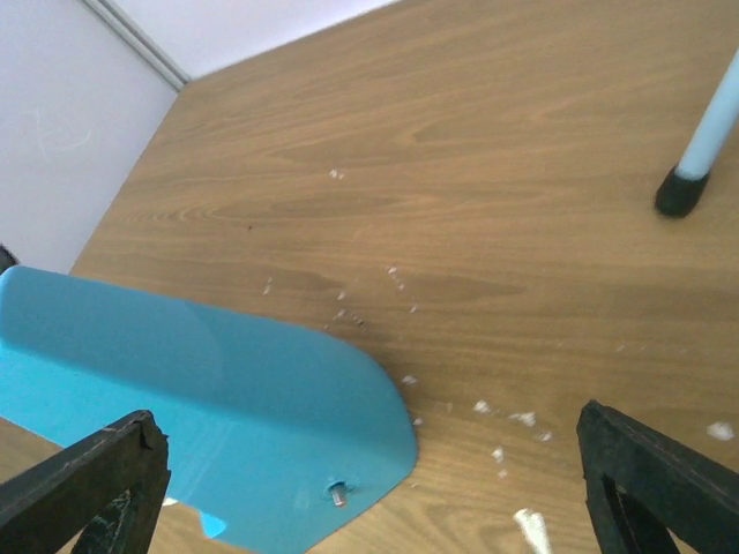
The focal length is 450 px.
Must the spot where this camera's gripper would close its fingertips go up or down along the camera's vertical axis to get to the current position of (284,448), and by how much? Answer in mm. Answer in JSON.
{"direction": "down", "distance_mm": 41}

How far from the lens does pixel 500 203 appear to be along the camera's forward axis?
0.307 metres

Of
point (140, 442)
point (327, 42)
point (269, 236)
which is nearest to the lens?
point (140, 442)

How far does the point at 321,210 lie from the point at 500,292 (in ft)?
0.634

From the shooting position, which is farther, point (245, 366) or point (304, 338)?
point (304, 338)

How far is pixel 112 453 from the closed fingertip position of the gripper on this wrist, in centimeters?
4.9

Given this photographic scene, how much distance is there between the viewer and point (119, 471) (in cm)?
7.6

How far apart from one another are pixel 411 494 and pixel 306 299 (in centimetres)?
17.1

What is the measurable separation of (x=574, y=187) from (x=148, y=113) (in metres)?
0.758

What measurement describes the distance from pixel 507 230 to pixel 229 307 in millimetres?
252

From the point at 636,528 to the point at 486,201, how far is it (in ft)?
0.841

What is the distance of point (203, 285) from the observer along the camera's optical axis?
447 mm

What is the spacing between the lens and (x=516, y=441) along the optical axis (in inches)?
9.00

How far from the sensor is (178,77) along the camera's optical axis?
807 millimetres

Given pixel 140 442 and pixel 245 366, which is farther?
pixel 245 366

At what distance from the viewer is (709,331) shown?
208mm

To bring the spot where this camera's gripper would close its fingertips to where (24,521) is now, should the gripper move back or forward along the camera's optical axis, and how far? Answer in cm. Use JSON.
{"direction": "back", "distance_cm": 3.9}

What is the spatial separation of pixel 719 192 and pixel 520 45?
21.2cm

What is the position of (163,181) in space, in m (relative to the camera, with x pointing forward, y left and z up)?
(0.627, 0.290, 0.135)

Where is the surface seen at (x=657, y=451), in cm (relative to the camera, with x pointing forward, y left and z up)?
(7.0, -4.5, -2.7)

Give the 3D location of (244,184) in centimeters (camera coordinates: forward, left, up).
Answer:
(50.3, 14.2, 10.6)

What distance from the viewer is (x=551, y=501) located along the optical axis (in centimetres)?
20.9

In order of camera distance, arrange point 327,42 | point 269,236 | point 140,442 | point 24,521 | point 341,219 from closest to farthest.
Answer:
point 24,521 → point 140,442 → point 341,219 → point 269,236 → point 327,42

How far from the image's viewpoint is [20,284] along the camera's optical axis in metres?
0.150

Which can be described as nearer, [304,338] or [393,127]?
[304,338]

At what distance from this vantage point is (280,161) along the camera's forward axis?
1.600ft

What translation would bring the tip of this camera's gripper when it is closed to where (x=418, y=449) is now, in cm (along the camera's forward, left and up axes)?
(15.8, -2.6, -6.3)
